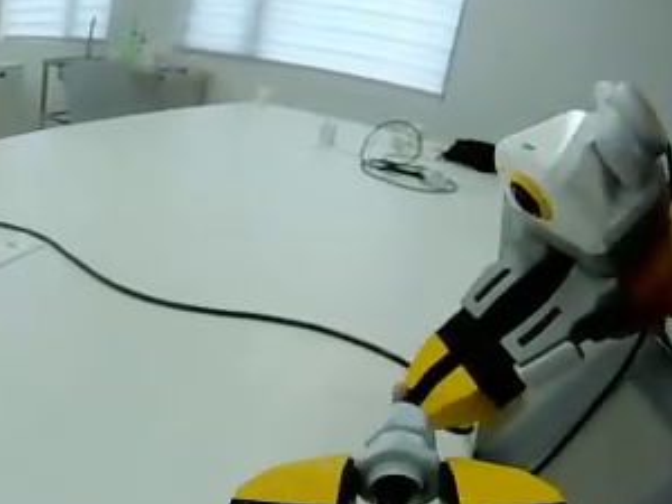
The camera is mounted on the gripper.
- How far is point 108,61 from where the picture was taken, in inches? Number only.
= 63.9
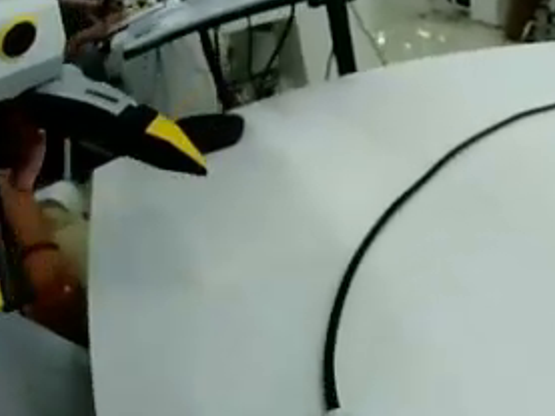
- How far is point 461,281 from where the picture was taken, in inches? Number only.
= 9.7
